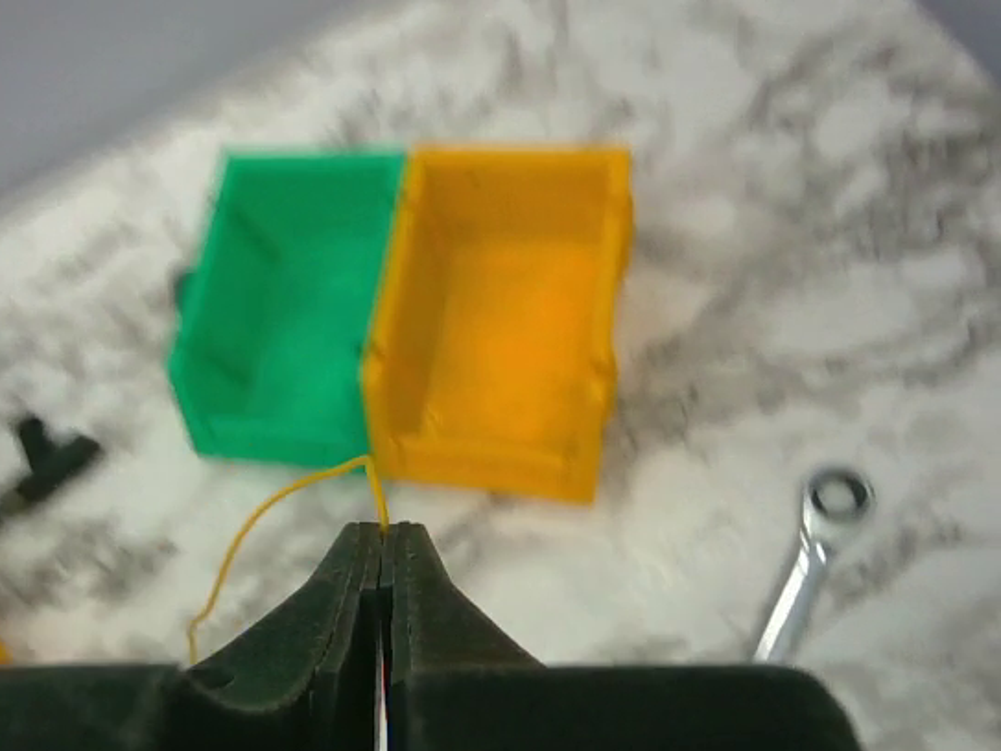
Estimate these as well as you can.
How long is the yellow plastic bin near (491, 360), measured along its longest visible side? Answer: 18.1 cm or so.
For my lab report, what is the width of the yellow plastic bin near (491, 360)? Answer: About 11.9 cm across.
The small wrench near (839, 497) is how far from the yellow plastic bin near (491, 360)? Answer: Somewhere around 20.0 cm.
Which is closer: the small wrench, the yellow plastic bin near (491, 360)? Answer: The small wrench is closest.
